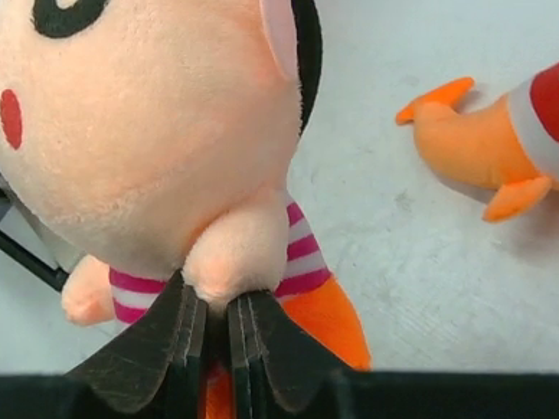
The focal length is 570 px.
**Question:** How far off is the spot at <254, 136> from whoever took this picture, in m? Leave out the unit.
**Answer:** 0.125

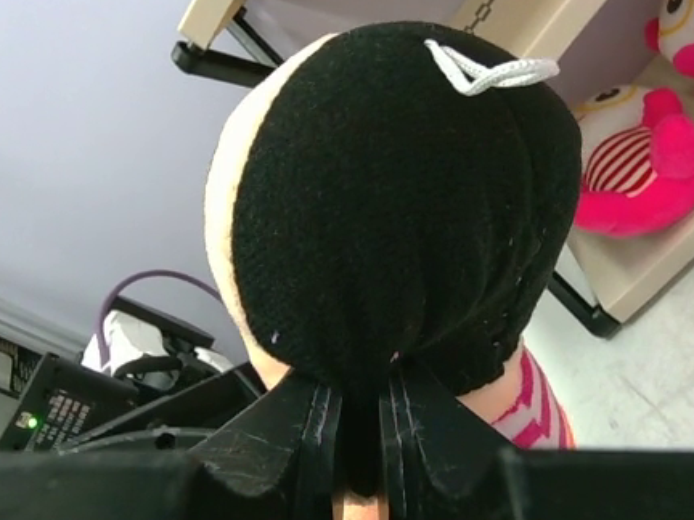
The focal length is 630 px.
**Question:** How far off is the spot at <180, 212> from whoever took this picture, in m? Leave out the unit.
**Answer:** 0.747

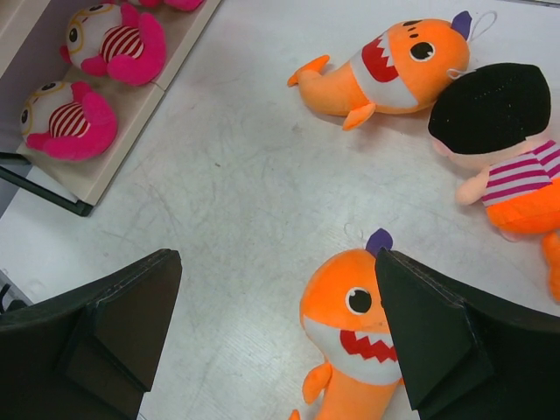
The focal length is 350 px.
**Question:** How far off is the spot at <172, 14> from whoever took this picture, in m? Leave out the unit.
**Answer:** 0.595

